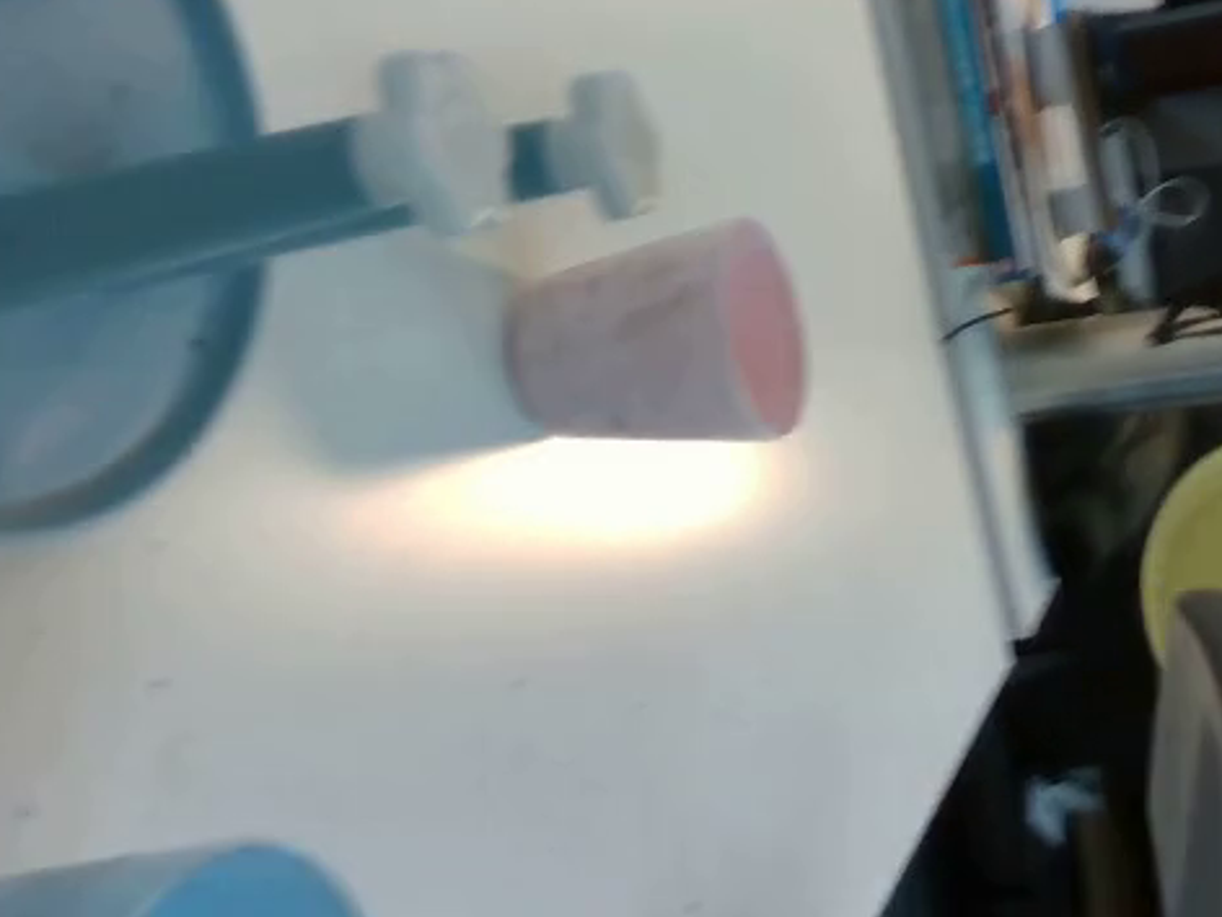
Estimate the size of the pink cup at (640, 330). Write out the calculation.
Actual size ≈ 10.6 cm
Endpoints: (506, 330), (801, 330)
Size in pixels = 801 - 506 = 295 px
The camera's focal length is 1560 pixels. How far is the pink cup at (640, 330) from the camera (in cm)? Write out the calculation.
Depth = focal length · actual size / size in pixels = 1560 · 10.6 / 295 = 56.1 cm
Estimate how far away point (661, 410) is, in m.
0.525
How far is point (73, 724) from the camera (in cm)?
35.6
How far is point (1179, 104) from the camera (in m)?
2.448
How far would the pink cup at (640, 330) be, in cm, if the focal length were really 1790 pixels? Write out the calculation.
Depth = focal length · actual size / size in pixels = 1790 · 10.6 / 295 = 64.3 cm
